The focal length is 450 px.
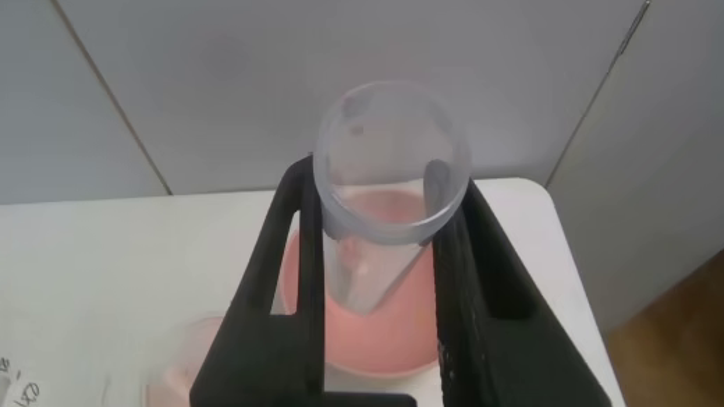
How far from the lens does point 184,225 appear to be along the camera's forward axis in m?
0.442

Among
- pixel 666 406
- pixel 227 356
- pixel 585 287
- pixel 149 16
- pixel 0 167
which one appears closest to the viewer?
pixel 227 356

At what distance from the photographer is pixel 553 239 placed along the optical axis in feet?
1.427

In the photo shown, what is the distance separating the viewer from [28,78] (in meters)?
0.325

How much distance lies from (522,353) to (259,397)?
4.2cm

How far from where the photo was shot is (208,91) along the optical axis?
351 millimetres

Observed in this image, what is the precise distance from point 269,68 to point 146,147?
14.8 cm

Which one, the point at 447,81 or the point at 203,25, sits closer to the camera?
the point at 203,25

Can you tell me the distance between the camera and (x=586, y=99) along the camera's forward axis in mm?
398

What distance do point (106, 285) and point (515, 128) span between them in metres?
0.404

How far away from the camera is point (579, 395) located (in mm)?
68

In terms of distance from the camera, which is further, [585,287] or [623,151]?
[585,287]

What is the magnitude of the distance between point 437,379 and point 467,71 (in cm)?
24.4

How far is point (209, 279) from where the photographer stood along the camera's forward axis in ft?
1.342

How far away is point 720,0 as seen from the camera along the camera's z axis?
1.070 feet

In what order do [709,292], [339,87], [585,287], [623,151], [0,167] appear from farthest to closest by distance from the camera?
1. [709,292]
2. [585,287]
3. [623,151]
4. [0,167]
5. [339,87]

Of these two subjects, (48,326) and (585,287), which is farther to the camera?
(585,287)

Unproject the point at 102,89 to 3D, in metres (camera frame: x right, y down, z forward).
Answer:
(-0.203, -0.089, 0.339)

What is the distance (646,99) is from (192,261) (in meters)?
0.435

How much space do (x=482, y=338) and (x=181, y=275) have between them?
38.6cm

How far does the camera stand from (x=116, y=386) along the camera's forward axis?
0.355m

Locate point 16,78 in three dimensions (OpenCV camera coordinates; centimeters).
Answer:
(-26.2, -9.4, 32.4)

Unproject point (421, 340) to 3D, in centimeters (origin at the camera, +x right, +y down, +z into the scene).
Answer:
(4.7, 10.9, 36.5)
